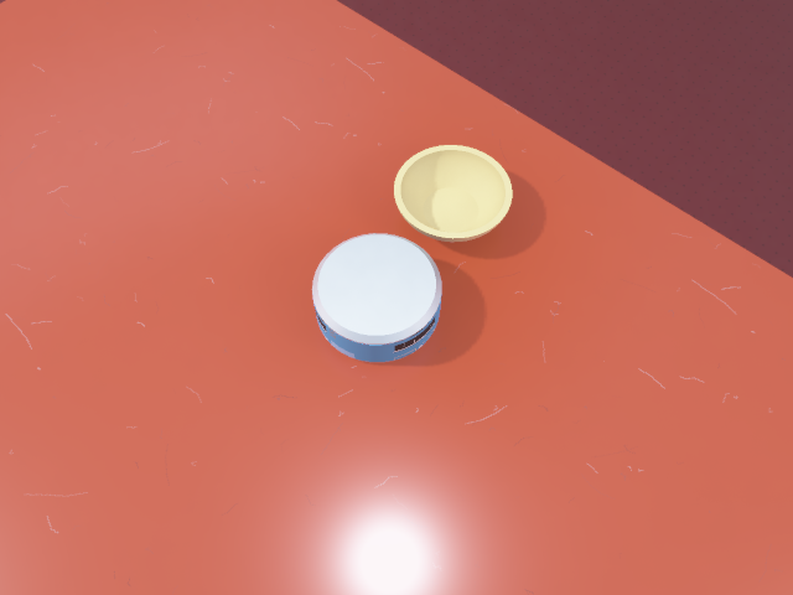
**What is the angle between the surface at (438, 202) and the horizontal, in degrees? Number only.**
0

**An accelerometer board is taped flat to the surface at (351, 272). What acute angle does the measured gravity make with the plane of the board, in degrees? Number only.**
90

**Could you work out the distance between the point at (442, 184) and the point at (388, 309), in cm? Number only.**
13.5

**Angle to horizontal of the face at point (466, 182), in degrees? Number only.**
42

